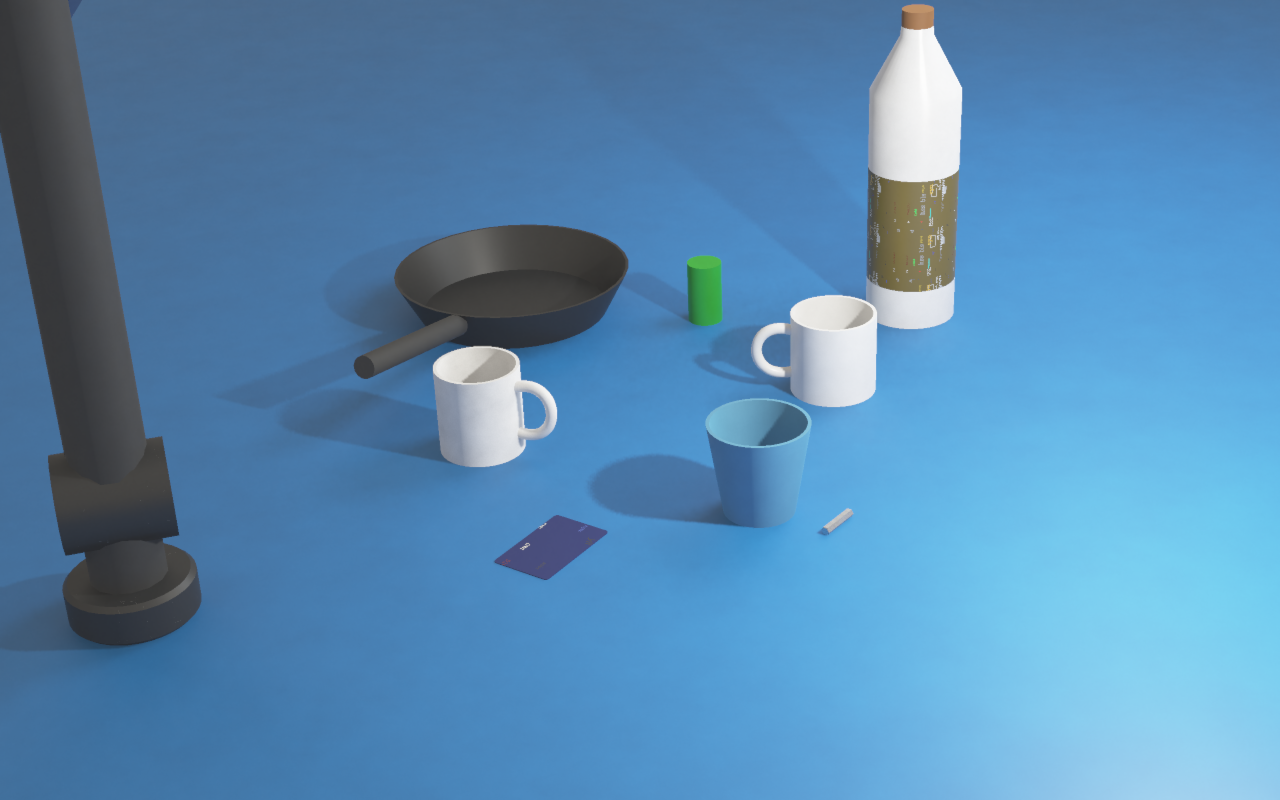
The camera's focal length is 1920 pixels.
Q1. Looking at this photo, what's the depth of the bottle at pixel (913, 179)? No need to be exact. Write numbers in words.
A1. one hundred eighty-three centimetres

Q2. Looking at this photo, what's the depth of the pan at pixel (502, 287)? No need to be exact. Write numbers in words.
A2. two hundred two centimetres

Q3. Looking at this photo, what's the depth of the point at (716, 368)? No need to be exact. Write numbers in words.
A3. one hundred eighty-four centimetres

Q4. Looking at this photo, what's the depth of the mug at pixel (485, 406)? No need to be exact. Write numbers in words.
A4. one hundred sixty-six centimetres

Q5. Looking at this photo, what's the depth of the point at (66, 163)? No need to be exact. Write numbers in words.
A5. one hundred thirty-one centimetres

Q6. Looking at this photo, what's the depth of the point at (437, 245)? No need to be exact. Write numbers in words.
A6. two hundred three centimetres

Q7. Quick one: depth of the point at (1206, 228)? No need to be exact. Write numbers in words.
A7. two hundred ten centimetres

